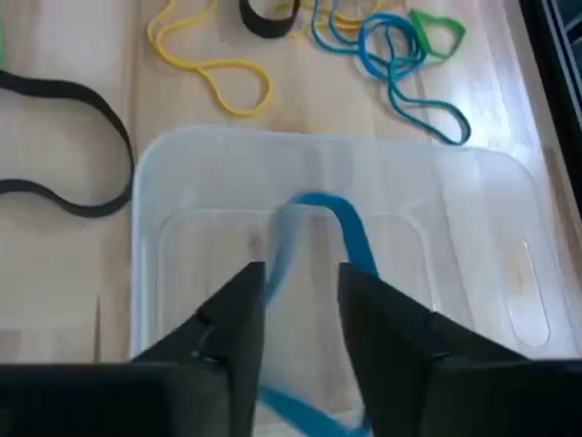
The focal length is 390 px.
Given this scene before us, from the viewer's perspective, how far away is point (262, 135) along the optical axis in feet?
0.835

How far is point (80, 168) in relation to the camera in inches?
8.28

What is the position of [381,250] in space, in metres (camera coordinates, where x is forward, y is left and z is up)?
(0.260, -0.058, -0.021)

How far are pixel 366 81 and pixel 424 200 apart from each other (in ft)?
0.324

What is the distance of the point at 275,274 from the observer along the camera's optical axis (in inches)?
9.08

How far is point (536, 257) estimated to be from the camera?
1.003 ft

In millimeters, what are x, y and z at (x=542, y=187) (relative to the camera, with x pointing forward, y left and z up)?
(330, -205, 25)

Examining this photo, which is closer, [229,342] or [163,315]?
[229,342]

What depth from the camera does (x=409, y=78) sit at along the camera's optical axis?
12.35 inches

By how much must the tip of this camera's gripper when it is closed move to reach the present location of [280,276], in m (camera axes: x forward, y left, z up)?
(0.122, 0.011, -0.015)

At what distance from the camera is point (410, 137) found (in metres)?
0.297

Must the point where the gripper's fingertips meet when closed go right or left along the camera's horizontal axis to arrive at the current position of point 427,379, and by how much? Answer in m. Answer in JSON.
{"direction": "right", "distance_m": 0.017}

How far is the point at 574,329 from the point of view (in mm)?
298

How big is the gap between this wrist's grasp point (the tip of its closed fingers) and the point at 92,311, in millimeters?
137

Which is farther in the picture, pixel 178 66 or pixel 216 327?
pixel 178 66

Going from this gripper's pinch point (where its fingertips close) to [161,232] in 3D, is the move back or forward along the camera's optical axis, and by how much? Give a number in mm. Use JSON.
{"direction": "forward", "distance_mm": 106}

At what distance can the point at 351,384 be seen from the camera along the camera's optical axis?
22.7cm

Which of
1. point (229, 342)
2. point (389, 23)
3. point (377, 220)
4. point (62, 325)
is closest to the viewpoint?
point (229, 342)

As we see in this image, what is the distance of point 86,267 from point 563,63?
0.414 m

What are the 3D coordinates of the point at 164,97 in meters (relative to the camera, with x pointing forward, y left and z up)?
(0.239, 0.078, 0.074)

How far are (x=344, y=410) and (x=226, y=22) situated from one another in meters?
0.260

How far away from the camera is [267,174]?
248 mm

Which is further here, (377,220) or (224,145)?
(377,220)

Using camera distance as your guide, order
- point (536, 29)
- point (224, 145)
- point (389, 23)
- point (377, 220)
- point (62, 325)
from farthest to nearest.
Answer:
point (536, 29), point (389, 23), point (377, 220), point (224, 145), point (62, 325)

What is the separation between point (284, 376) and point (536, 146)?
0.287 metres

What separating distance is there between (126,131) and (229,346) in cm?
19.4

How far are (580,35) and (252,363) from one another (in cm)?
165.2
